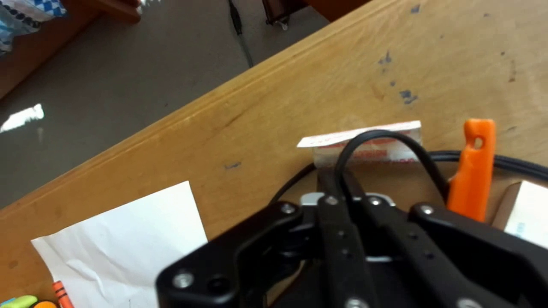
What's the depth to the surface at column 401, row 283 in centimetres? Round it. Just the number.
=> 9
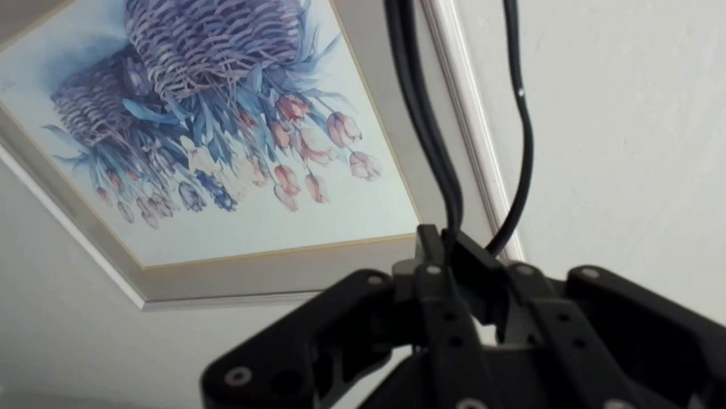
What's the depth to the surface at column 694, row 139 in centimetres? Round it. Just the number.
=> 42
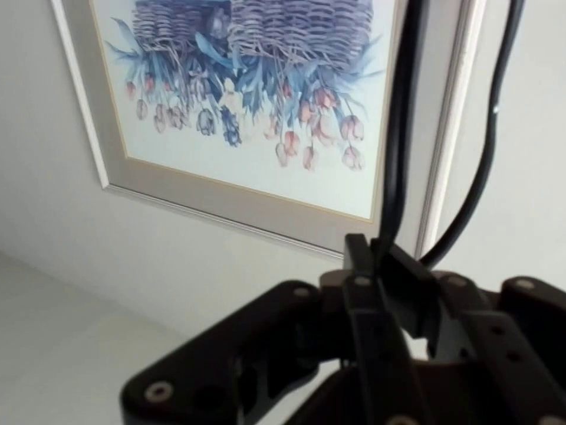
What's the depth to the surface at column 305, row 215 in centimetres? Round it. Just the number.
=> 90
